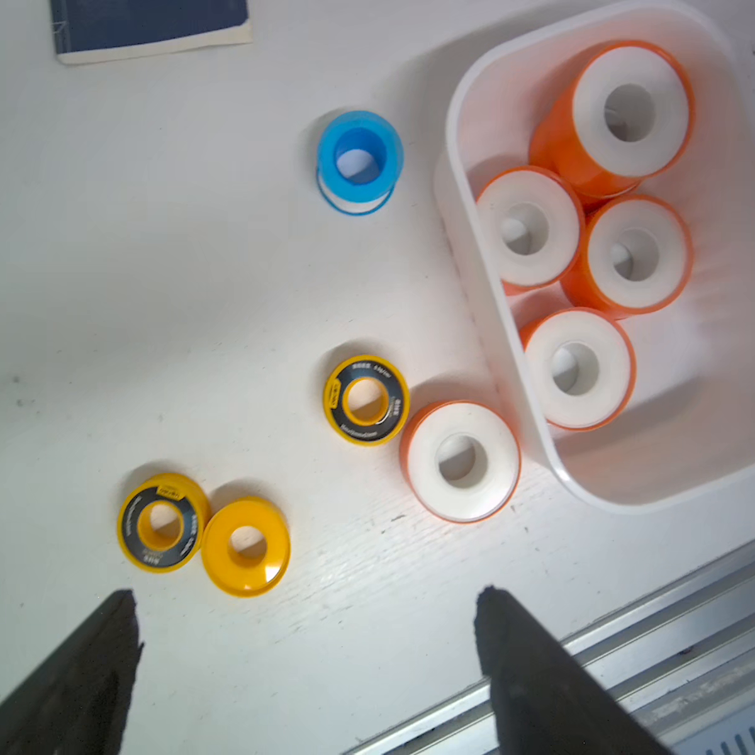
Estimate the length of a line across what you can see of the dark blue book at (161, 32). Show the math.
Real span ≈ 12.8 cm
Edge pixels: (53, 32), (250, 32)
Span in the image = 250 − 53 = 197 px
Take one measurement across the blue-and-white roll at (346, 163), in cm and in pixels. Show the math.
Real span ≈ 5.3 cm
Edge pixels: (317, 163), (402, 163)
Span in the image = 402 − 317 = 85 px
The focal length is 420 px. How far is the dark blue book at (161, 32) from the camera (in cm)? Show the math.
Distance = focal length × real span / span in the image = 420 × 12.8 / 197 = 27.3 cm
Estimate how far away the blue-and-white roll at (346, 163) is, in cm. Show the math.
Distance = focal length × real span / span in the image = 420 × 5.3 / 85 = 26.2 cm
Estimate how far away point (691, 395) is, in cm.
28.5
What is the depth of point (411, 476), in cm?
25.9
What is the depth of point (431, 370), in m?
0.286
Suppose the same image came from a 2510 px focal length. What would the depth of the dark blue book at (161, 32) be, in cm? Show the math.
Distance = focal length × real span / span in the image = 2510 × 12.8 / 197 = 163.1 cm
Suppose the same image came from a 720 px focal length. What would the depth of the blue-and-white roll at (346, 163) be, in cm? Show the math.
Distance = focal length × real span / span in the image = 720 × 5.3 / 85 = 44.9 cm
